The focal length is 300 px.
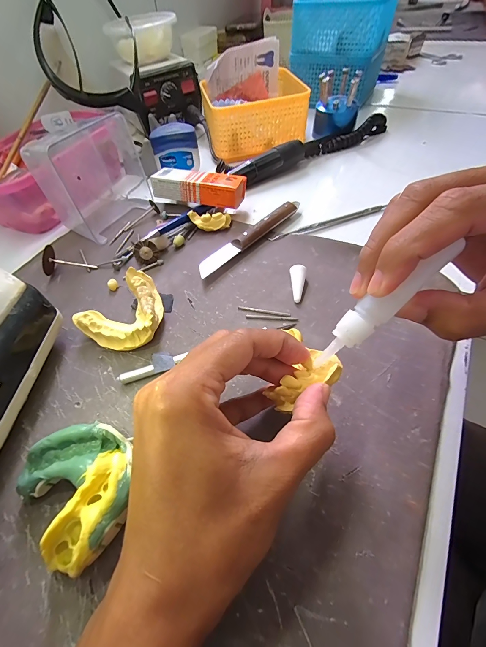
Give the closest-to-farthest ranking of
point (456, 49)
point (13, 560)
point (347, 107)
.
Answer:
1. point (13, 560)
2. point (347, 107)
3. point (456, 49)

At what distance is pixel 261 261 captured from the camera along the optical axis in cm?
29.1

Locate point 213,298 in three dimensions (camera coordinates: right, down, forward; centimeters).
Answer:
(-2.7, -2.1, 26.3)

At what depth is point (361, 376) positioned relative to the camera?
0.691ft

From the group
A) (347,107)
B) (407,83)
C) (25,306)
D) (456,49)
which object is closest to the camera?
(25,306)

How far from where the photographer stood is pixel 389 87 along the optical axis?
1.943ft

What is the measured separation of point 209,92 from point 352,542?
1.873ft

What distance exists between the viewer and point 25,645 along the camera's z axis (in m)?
0.12

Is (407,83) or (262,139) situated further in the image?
(407,83)

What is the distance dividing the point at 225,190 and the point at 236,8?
0.85 m

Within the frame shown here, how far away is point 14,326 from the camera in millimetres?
187

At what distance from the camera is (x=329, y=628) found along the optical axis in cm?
12.8

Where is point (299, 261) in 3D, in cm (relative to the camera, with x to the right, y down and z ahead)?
(5.3, -5.7, 28.9)

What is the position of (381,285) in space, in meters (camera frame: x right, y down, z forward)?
(0.061, -0.016, 0.135)

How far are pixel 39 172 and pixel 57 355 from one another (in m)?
0.19

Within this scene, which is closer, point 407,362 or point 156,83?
point 407,362

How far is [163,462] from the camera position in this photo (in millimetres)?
109

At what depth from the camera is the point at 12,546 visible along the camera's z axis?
15.0cm

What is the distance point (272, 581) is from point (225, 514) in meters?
0.07

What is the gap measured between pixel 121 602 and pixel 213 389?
0.08m

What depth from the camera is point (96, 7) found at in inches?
18.57

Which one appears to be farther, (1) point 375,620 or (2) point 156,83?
(2) point 156,83

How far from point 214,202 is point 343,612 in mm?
338
